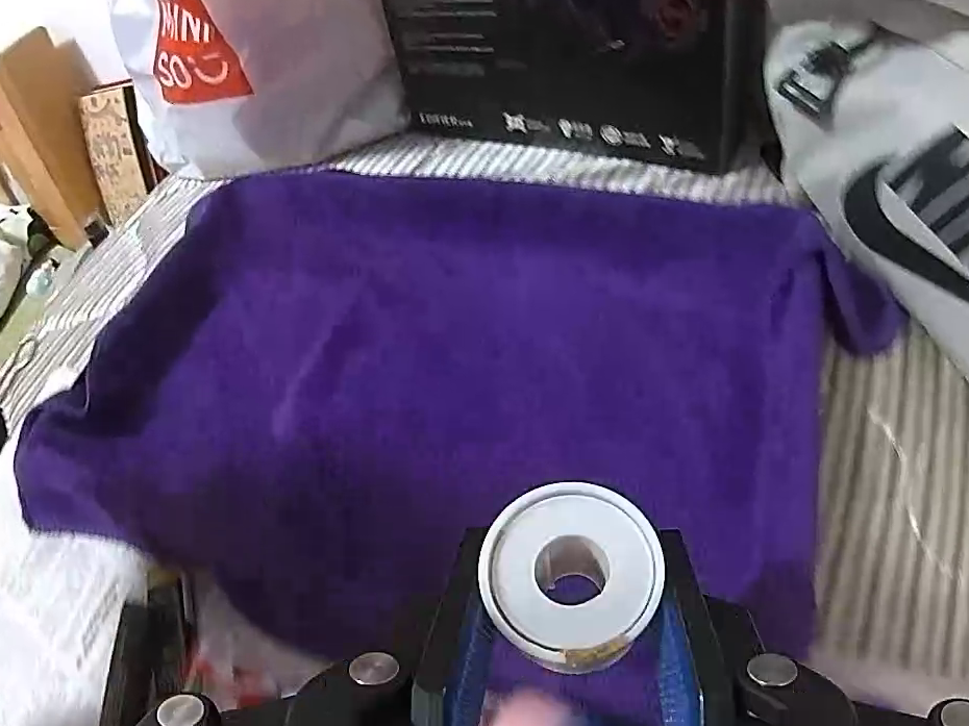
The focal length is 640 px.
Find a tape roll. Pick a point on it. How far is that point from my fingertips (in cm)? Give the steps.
Where the fingertips would meet: at (579, 560), depth ≈ 12.9 cm
Tape roll: at (550, 533), depth ≈ 9.9 cm
Ahead = object depth - fingertip depth = 9.9 - 12.9 = -3.0 cm
Right of the fingertips ≈ -0.5 cm
Down from the fingertips ≈ -1.3 cm
Total distance = sqrt(ahead^2 + right^2 + down^2) = sqrt((-3.0)^2 + (-0.5)^2 + (-1.3)^2) = 3.3 cm
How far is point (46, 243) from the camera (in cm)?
85.8
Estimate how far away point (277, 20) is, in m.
0.30
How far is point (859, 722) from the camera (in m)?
0.06
